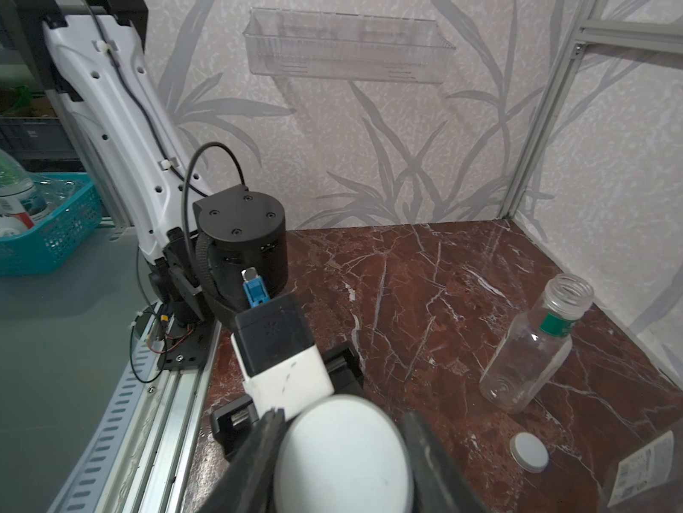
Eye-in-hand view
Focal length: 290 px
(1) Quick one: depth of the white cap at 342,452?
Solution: 7.7 cm
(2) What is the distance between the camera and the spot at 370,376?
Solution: 44.0 cm
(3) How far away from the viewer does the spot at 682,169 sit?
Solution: 45.3 cm
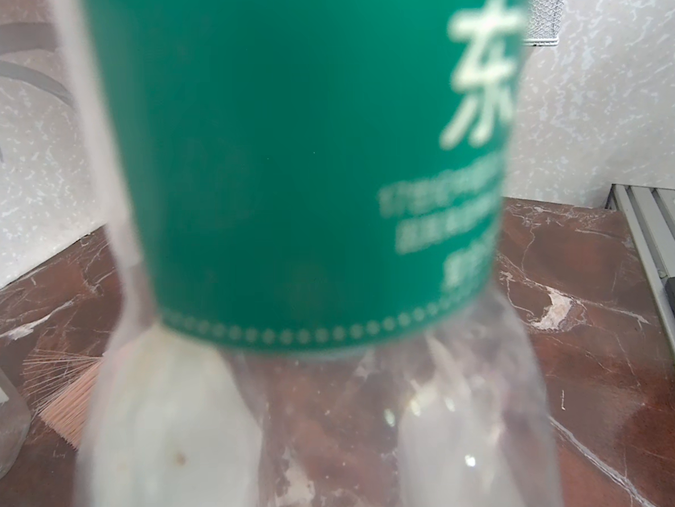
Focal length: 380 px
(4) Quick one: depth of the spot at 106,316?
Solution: 42.4 cm
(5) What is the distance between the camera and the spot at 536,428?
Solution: 30.3 cm
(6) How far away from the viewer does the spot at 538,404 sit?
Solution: 31.8 cm
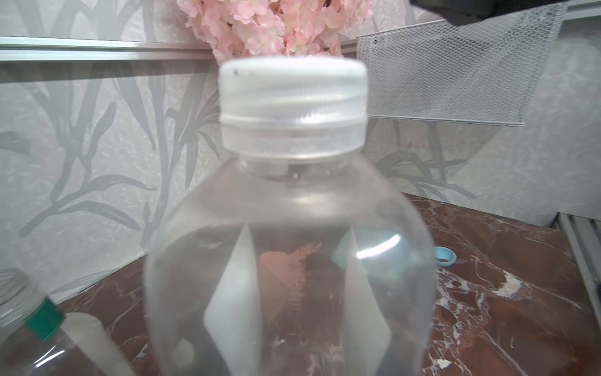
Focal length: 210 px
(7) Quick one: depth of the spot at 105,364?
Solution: 21.6 cm
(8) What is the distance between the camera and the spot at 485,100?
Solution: 44.5 cm
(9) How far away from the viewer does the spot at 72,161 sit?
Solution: 39.6 cm
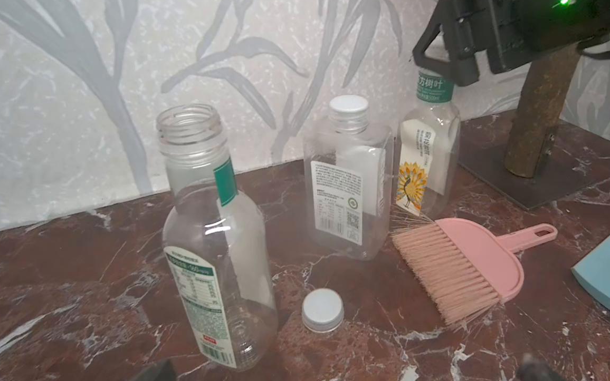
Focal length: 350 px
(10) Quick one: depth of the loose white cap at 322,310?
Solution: 33.9 cm
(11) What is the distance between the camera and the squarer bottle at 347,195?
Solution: 36.4 cm
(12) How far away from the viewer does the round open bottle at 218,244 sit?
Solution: 24.6 cm
